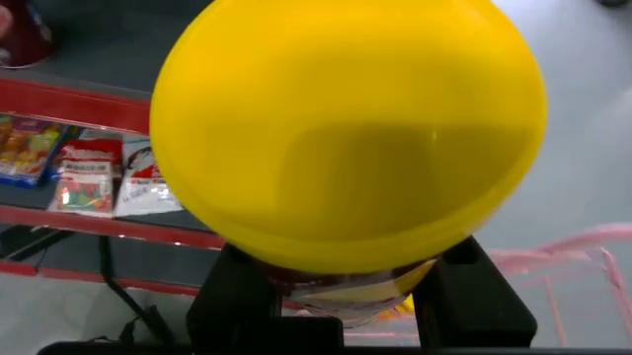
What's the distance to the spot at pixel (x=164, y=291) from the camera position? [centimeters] 102.1
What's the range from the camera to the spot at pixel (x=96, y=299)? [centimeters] 104.3
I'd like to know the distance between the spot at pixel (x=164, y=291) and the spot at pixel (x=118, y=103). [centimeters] 85.3
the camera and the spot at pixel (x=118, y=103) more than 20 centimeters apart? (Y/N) Y
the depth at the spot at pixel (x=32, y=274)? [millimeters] 1006
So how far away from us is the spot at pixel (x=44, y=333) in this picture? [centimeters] 99.9
